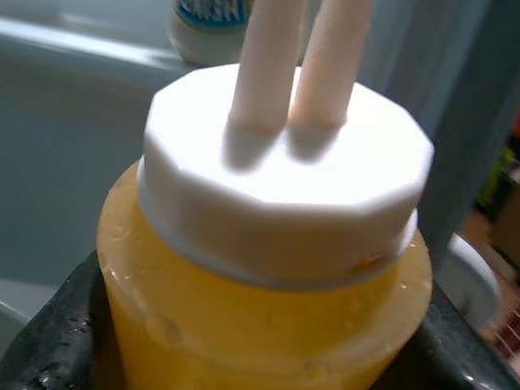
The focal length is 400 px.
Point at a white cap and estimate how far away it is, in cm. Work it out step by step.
Pixel: (208, 161)
Edges: (145, 144), (415, 207)
Size in pixels = sqrt((415 - 145)^2 + (207 - 144)^2) = 277 px
True size: about 4.0 cm
Distance = focal length * true size / size in pixels = 400 * 4.0 / 277 = 5.8 cm
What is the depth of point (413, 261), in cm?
6.7
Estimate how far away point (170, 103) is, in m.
0.06
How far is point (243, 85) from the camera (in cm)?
5.7
